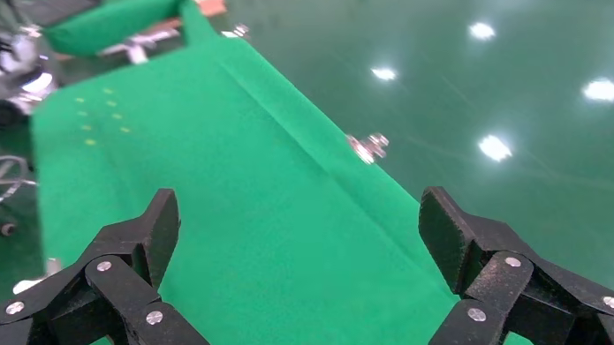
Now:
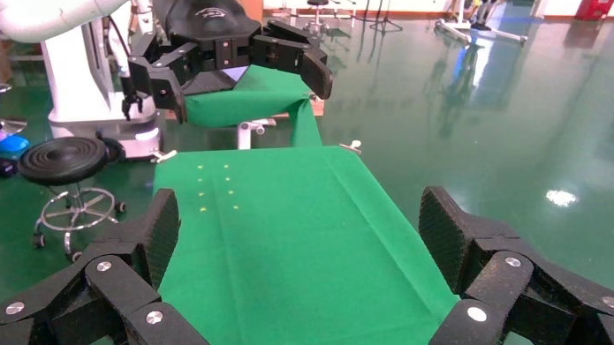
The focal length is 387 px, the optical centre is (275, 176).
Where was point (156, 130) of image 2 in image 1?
[47, 75]
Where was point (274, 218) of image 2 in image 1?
[166, 129]
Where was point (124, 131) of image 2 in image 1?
[9, 86]
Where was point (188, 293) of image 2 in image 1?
[91, 227]
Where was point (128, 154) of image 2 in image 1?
[26, 111]
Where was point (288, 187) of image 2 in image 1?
[176, 93]
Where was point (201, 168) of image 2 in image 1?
[82, 100]
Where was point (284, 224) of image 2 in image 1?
[177, 131]
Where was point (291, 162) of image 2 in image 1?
[175, 67]
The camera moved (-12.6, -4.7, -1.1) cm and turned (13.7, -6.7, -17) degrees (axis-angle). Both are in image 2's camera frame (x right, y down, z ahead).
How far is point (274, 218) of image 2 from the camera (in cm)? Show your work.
Match in image 1: (166, 129)
Lens distortion: small
Corrected for the turn = (166, 129) rotated by (-13.7, 6.7, 17) degrees = (218, 198)
Parallax in x = 218 − 274 = -56 px
Pixels from centre = 218 − 275 = -57 px
Depth = (focal length × move right − pixels from centre × move ahead) ÷ parallax = (387 × (-12.6) − (-57) × (-1.1)) ÷ (-56) = (-4876.2 − 62.7) ÷ (-56) = -4938.9 ÷ (-56) = 88.2 cm
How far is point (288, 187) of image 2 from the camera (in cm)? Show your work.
Match in image 1: (176, 93)
Lens distortion: small
Corrected for the turn = (176, 93) rotated by (-13.7, 6.7, 17) degrees = (238, 169)
Parallax in x = 238 − 288 = -50 px
Pixels from centre = 238 − 275 = -37 px
Depth = (focal length × move right − pixels from centre × move ahead) ÷ parallax = (387 × (-12.6) − (-37) × (-1.1)) ÷ (-50) = (-4876.2 − 40.7) ÷ (-50) = -4916.9 ÷ (-50) = 98.3 cm
